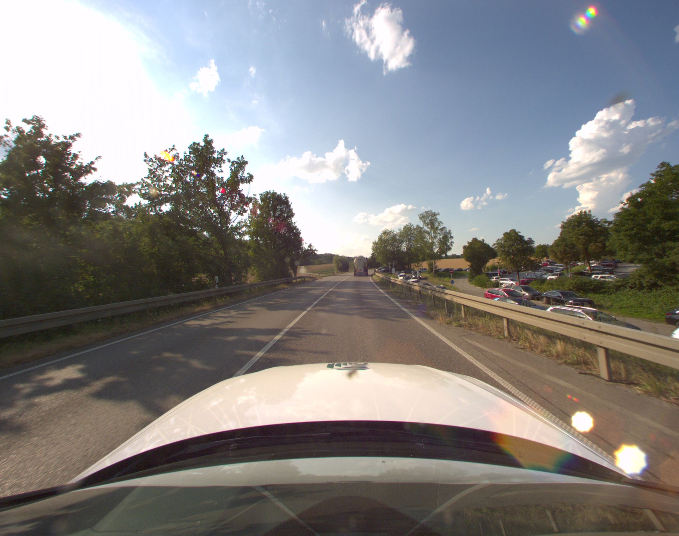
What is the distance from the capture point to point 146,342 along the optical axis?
5.53 meters

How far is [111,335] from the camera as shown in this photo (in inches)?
244

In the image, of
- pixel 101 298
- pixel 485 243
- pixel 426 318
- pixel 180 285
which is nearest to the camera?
pixel 426 318

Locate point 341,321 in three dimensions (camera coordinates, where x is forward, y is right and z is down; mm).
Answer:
(7242, -70, 1545)

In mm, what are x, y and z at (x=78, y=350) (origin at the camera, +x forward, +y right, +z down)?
(5217, -5464, 1695)

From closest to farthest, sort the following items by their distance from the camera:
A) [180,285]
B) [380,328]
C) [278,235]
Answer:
[380,328], [180,285], [278,235]

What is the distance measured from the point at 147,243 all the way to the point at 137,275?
1.56 m

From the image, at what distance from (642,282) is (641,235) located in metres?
4.84

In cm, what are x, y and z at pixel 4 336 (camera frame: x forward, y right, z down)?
(453, -606, 123)

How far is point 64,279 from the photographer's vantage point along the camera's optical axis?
7.88m

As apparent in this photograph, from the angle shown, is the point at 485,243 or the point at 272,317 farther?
the point at 485,243

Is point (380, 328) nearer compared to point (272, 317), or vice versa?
point (380, 328)

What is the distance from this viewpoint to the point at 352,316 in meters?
8.00

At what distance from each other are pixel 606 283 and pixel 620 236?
664 cm

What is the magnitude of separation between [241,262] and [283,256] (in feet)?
37.2

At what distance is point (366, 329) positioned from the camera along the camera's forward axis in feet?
20.7

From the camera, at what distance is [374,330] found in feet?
19.9

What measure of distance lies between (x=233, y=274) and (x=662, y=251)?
3790 centimetres

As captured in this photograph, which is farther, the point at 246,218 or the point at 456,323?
the point at 246,218

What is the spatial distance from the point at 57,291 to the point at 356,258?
1612 inches

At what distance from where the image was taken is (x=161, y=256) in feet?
43.6

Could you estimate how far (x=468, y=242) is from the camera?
62093 millimetres

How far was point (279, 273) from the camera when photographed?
28724 mm
